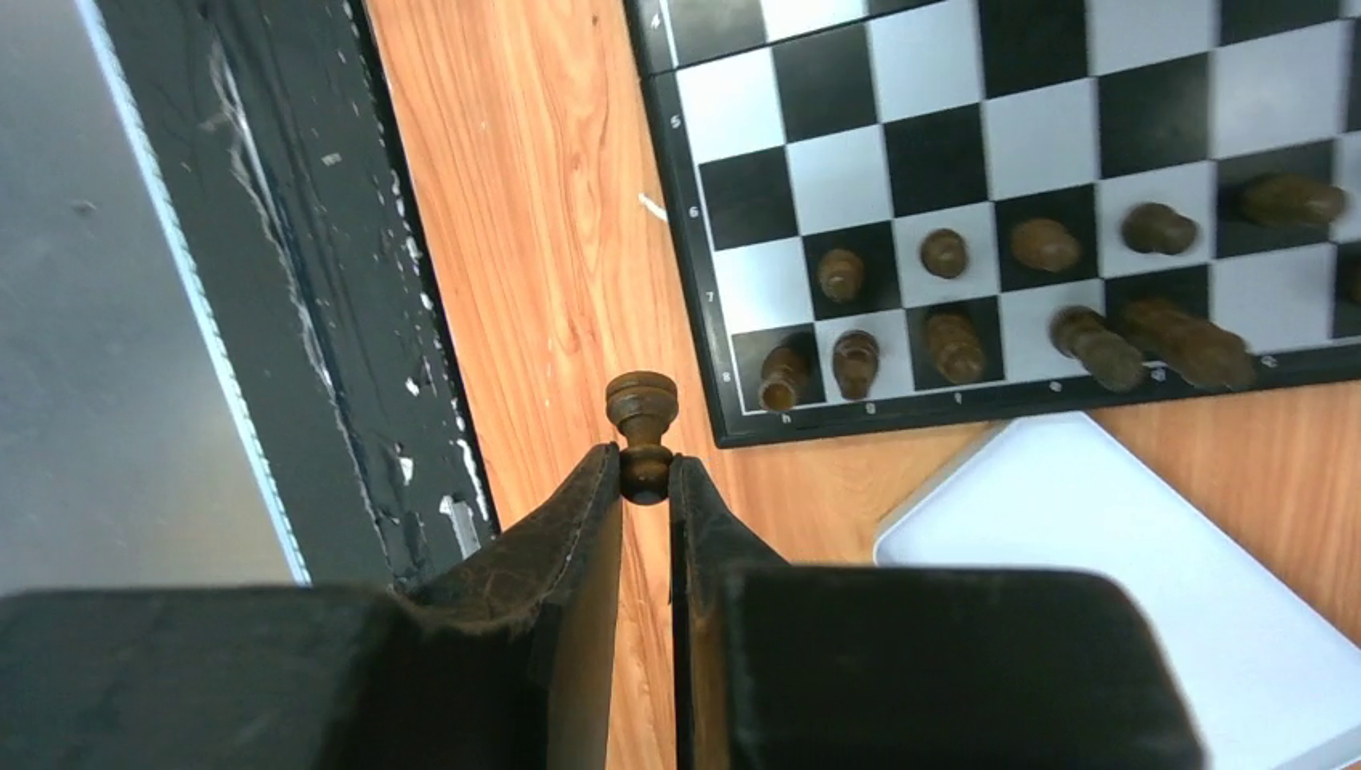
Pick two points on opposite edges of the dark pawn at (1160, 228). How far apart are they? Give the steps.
True size ≈ 2.3 cm
Opposite edges: (1122, 226), (1197, 231)
Size in the image = sqrt((1197 - 1122)^2 + (231 - 226)^2) = 75 px
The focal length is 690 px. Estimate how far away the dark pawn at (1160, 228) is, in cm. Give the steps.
Distance from the camera = focal length * true size / size in the image = 690 * 2.3 / 75 = 21.2 cm
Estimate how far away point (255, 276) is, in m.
0.32
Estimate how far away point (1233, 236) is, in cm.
21.4
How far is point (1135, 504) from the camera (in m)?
0.26
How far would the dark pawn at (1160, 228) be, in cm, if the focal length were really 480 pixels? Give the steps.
Distance from the camera = focal length * true size / size in the image = 480 * 2.3 / 75 = 14.7 cm
